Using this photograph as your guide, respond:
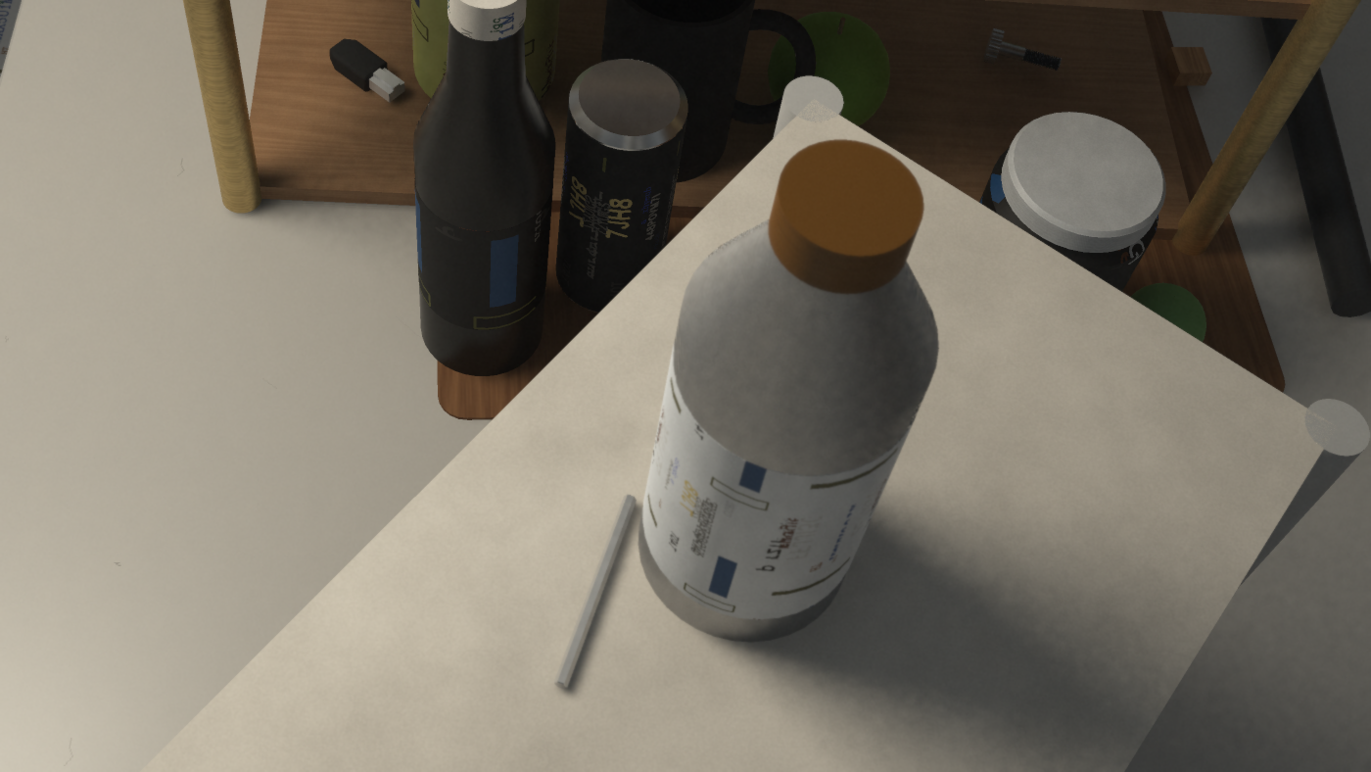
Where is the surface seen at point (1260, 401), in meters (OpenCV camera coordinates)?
(0.178, 0.005, 0.512)

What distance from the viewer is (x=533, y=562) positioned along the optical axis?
455 mm

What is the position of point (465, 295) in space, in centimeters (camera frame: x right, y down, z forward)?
(-9.9, -4.1, 74.6)

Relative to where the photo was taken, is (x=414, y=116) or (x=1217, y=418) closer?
(x=1217, y=418)

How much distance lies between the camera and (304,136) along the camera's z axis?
0.856m

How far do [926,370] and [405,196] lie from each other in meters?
0.525

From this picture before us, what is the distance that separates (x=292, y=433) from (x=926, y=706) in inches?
16.48

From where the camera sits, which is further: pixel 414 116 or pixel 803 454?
pixel 414 116

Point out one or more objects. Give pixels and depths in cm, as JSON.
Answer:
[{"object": "bolt", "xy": [1016, 52], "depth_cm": 92.9}]

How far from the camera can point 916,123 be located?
2.980 feet

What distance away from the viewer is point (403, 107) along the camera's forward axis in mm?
874

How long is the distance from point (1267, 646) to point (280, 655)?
511 millimetres

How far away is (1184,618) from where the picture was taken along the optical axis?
0.469 m

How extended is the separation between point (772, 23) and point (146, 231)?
328 mm

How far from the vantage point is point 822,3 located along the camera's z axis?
0.950 metres

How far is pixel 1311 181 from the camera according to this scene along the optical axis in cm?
90.9

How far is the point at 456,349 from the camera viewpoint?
0.785 m

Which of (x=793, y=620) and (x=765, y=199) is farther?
(x=765, y=199)
